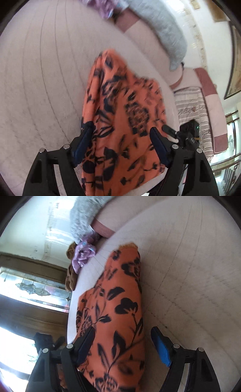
What's farther from the viewpoint: the striped blanket at (x=191, y=108) or the surface at (x=134, y=45)? Use a full sentence.
Answer: In this photo, of the striped blanket at (x=191, y=108) and the surface at (x=134, y=45), the more distant one is the striped blanket at (x=191, y=108).
What distance is the surface at (x=61, y=131) from the camera at? Tell me briefly.
Answer: The depth of the surface at (x=61, y=131) is 10.4 cm.
In this picture, how far from the camera is the surface at (x=92, y=131)? Use a full sentence.
Answer: The distance from the camera to the surface at (x=92, y=131) is 11.0 cm.
the depth at the surface at (x=182, y=59)? Tell me briefly.
Answer: The surface at (x=182, y=59) sits 50.3 cm from the camera.
Now determine: the surface at (x=129, y=42) or the surface at (x=95, y=167), which is farther from the camera? Use a full sentence.
Answer: Ranking the surface at (x=129, y=42) and the surface at (x=95, y=167) by depth, the farther comes out as the surface at (x=129, y=42).
So how far is the striped blanket at (x=191, y=108) from the surface at (x=134, y=45)? Use a full sentence.
Answer: A straight line from the striped blanket at (x=191, y=108) to the surface at (x=134, y=45) would be 73.9 cm long.
Could you estimate how far the surface at (x=49, y=69) is from the camera? Use a full sentence.
Answer: The estimated depth of the surface at (x=49, y=69) from the camera is 10.8 cm.
Let me check the distance from the surface at (x=92, y=131) to the surface at (x=49, y=69). Use a full sentence.
Answer: Taking depth into account, the surface at (x=92, y=131) and the surface at (x=49, y=69) are 11.6 cm apart.
